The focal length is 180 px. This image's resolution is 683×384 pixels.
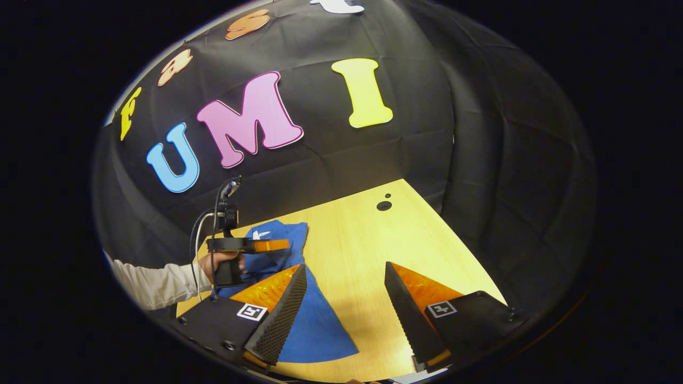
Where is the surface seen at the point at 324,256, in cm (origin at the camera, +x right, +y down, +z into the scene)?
(-5.4, 20.0, 47.2)

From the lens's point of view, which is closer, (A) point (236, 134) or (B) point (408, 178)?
(A) point (236, 134)

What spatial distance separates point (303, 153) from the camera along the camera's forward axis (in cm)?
57.2

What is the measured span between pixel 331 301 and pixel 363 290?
0.273ft

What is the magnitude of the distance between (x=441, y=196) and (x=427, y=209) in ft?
1.306

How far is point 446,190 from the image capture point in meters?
0.781

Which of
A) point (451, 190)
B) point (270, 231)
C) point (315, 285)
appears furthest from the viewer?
point (451, 190)

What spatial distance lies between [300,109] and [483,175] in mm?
799

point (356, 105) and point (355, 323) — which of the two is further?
point (356, 105)

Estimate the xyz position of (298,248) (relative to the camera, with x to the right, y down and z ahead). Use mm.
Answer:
(-144, 189, 508)

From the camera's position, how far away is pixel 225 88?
0.350 m

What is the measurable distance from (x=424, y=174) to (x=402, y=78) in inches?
19.29

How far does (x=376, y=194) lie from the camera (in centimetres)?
68.7

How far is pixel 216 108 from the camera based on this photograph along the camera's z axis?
1.263ft

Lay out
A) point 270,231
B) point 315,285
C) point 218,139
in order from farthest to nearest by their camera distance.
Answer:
point 270,231 > point 218,139 > point 315,285

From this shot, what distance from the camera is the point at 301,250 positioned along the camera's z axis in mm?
501

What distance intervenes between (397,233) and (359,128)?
16.12 inches

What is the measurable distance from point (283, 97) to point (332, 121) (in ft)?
0.623

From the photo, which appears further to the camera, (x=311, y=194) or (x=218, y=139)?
(x=311, y=194)

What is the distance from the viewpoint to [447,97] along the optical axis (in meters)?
0.487

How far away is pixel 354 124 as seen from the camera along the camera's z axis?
1.731 feet

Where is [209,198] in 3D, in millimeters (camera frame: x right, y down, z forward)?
(-607, 8, 602)

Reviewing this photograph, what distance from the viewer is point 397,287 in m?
0.104
